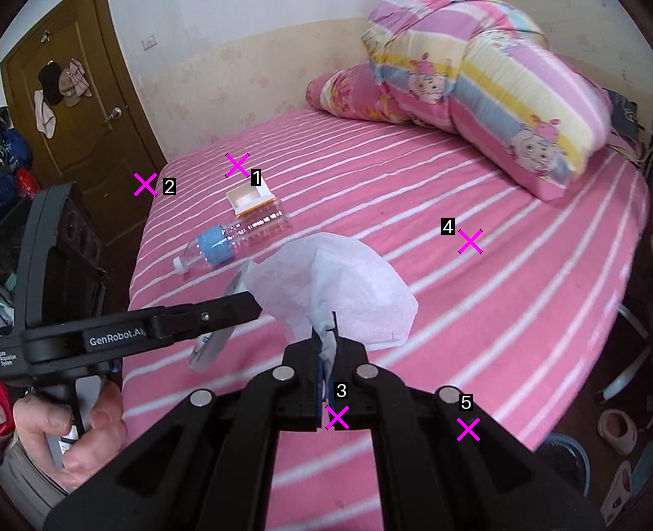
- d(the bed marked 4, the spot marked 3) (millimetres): 356
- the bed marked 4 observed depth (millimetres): 344
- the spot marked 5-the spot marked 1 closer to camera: spot marked 5
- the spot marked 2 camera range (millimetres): 1263
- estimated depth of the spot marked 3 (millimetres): 69
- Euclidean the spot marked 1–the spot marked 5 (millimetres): 843
